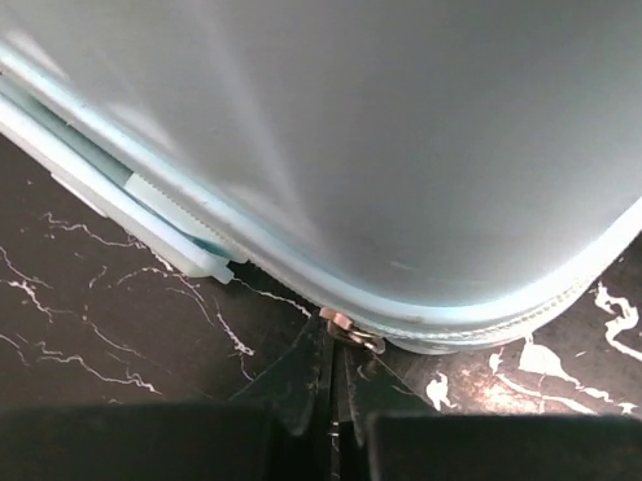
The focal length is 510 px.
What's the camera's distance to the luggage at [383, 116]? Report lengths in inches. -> 2.8 inches.
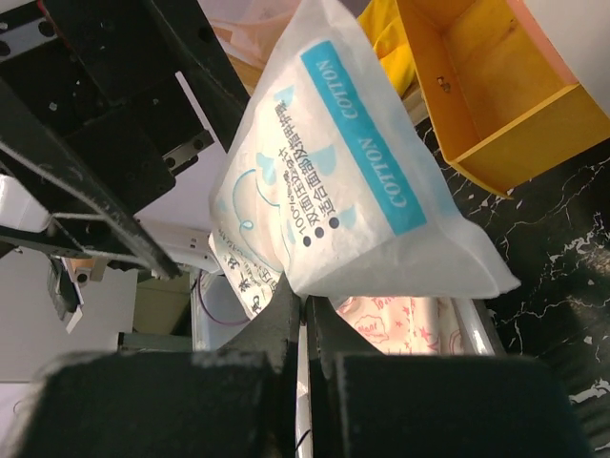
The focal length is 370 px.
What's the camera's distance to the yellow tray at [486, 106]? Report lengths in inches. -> 12.9 inches.
